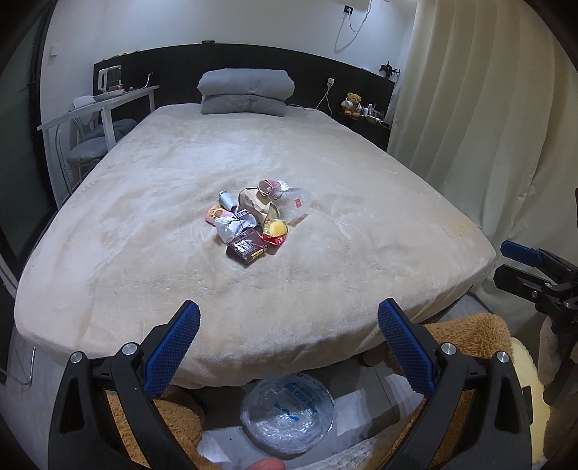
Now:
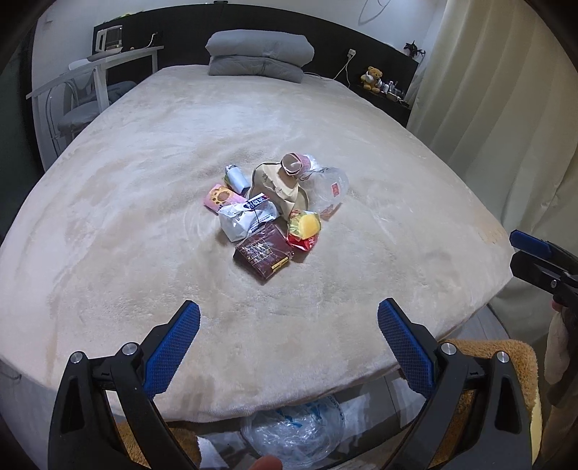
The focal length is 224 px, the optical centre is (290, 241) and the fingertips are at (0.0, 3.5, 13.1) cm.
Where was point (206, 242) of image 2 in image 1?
[207, 243]
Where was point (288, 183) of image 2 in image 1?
[264, 201]
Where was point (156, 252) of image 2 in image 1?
[173, 249]
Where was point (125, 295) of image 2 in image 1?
[151, 276]
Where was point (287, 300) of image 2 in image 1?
[263, 278]
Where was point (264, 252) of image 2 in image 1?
[246, 246]
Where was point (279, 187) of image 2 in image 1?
[256, 203]
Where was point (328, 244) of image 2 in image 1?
[294, 242]
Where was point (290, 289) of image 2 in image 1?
[265, 271]
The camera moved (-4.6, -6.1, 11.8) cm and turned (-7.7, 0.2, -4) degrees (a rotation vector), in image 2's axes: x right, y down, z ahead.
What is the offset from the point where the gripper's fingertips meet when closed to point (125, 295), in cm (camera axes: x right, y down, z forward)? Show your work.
Match in image 1: (151, 276)
Lens distortion: too large to triangulate
Estimated depth ≈ 19.3 cm
Right of the camera ≈ -18.2 cm
Down from the camera ≈ 6.0 cm
Offset = (right, down, depth) − fingertips = (-18.2, 6.0, 19.3) − (0.0, 3.5, 13.1) = (-18.2, 2.5, 6.2) cm
If I closed now, would that point be between the fingertips? no
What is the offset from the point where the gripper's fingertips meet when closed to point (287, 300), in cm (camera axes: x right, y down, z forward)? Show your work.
Match in image 1: (263, 278)
Lens distortion: small
Without the rotation = (263, 278) rotated by (7.7, -0.2, 4) degrees = (261, 246)
Parallax in y = 246 − 300 = -54 px
Pixels from centre = 246 − 241 = 5 px
Depth = (focal length × move down − pixels from centre × move ahead) / parallax = (224 × (-6.1) − 5 × 11.8) / (-54) = (-1366.4 − 59) / (-54) = -1425.4 / (-54) = 26.4 cm
Right of the camera ≈ -0.3 cm
Down from the camera ≈ 7.2 cm
Offset = (right, down, depth) − fingertips = (-0.3, 7.2, 26.4) − (0.0, 3.5, 13.1) = (-0.3, 3.7, 13.3) cm
If I closed now, would that point be between the fingertips? no
